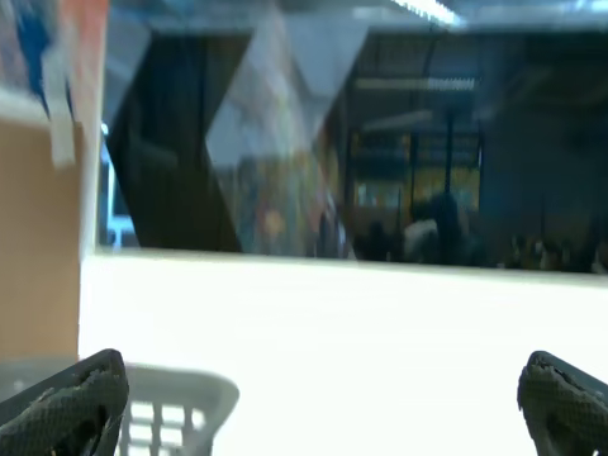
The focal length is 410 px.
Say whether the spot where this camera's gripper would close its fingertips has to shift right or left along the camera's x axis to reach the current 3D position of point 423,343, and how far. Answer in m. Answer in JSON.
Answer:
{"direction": "right", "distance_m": 0.194}

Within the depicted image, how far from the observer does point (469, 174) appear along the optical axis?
2.267 feet

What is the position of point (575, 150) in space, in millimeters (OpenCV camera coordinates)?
(452, -130, 661)

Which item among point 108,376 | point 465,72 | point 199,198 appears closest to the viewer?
point 108,376

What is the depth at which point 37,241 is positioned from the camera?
2.201 feet

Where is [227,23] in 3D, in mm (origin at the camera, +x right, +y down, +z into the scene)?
(-143, -385, 777)

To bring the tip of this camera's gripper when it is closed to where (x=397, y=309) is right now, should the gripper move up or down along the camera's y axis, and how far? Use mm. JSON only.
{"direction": "down", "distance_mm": 101}

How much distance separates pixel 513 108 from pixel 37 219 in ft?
2.641

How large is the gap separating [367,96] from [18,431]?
2.391 ft

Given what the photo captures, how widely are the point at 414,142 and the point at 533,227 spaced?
0.803 ft

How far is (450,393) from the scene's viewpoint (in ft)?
2.166

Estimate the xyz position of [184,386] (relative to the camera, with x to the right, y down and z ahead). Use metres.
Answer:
(-0.122, 0.162, 0.423)

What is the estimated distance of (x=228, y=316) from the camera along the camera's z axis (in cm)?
72.1

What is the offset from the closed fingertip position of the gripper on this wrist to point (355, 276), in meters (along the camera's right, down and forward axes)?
(0.083, 0.047, 0.589)

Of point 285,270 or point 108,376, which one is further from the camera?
point 285,270

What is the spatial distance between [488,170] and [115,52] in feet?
2.417

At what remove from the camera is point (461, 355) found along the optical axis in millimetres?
656

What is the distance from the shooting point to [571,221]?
0.659 metres

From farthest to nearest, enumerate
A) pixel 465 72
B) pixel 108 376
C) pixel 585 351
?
pixel 465 72
pixel 585 351
pixel 108 376

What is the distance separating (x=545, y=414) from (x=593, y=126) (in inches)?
29.43

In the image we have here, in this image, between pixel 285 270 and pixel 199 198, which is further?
pixel 199 198

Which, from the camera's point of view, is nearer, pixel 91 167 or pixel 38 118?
pixel 38 118

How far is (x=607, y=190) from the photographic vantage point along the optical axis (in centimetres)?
65.1

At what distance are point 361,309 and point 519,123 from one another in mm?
413

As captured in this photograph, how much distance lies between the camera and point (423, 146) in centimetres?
70.6

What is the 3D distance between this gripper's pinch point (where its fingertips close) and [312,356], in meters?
0.630

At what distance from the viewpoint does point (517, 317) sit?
64.2 centimetres
